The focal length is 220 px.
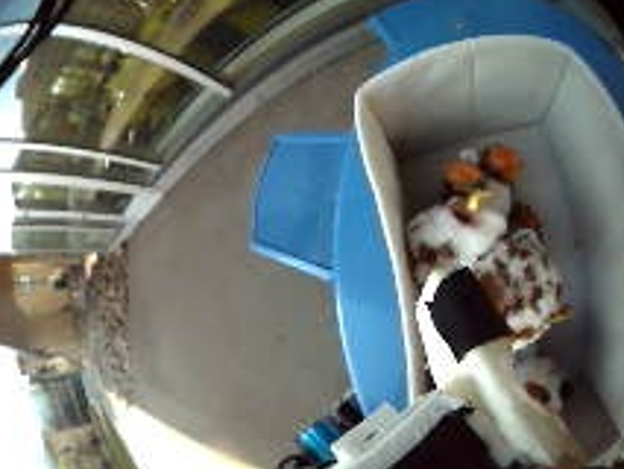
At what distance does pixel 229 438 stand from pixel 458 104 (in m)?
2.609

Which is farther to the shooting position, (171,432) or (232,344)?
(171,432)

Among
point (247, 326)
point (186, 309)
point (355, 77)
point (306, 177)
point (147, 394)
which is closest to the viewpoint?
point (306, 177)

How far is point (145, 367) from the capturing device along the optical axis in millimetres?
2571

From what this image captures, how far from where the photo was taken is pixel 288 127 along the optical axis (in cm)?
134.9

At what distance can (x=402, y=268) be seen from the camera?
0.139m

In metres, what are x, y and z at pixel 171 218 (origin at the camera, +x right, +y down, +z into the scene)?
(-1.485, -0.215, 2.106)

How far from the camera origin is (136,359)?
278.2 cm

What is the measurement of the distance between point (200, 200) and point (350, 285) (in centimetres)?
185.1

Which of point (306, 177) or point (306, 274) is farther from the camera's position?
point (306, 274)

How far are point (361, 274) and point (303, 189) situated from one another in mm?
511

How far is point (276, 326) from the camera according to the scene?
130.8 cm

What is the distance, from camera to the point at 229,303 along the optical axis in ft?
5.059

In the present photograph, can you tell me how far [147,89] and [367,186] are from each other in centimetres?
183.1

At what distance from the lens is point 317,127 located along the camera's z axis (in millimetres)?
1231

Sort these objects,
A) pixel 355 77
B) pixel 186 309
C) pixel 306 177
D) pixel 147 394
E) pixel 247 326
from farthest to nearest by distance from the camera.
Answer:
pixel 147 394 → pixel 186 309 → pixel 247 326 → pixel 355 77 → pixel 306 177

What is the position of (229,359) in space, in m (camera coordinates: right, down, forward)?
(-0.651, 0.986, 1.518)

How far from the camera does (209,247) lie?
170.9cm

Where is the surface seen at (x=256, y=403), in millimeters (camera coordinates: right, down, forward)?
(-407, 1270, 1347)

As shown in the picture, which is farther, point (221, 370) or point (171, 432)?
point (171, 432)

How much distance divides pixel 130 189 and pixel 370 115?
8.793 ft

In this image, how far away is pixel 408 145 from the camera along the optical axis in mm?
241

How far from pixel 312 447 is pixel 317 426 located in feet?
0.207
